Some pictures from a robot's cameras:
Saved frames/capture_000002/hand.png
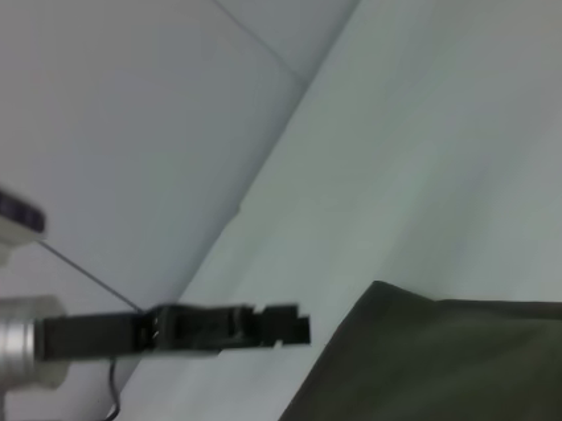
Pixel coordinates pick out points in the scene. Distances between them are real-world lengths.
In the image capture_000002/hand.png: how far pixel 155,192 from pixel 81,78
Roughly 156mm
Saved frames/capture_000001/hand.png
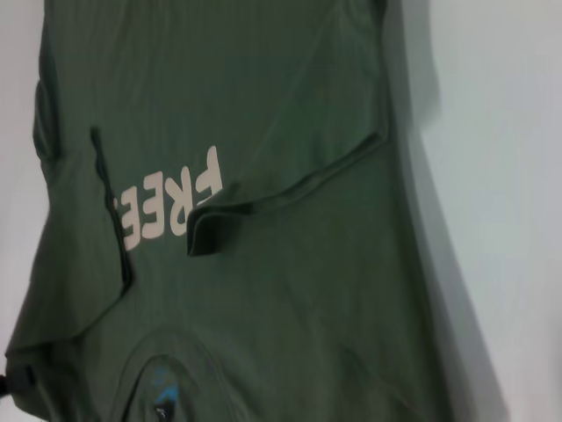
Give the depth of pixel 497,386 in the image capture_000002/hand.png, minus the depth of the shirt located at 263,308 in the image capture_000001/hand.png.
59mm
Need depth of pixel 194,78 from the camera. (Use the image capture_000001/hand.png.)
Roughly 402mm
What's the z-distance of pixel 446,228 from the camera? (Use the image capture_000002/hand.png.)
Roughly 515mm
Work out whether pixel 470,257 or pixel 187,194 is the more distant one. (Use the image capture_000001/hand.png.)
Pixel 187,194
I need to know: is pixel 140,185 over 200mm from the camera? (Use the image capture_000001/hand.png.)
Yep
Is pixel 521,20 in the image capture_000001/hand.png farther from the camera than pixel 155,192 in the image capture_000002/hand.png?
Nope
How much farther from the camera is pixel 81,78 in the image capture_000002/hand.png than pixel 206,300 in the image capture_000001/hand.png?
577mm
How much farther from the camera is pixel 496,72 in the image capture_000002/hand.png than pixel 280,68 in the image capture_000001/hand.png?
279mm
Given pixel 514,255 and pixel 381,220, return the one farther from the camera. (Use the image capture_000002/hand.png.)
Pixel 381,220
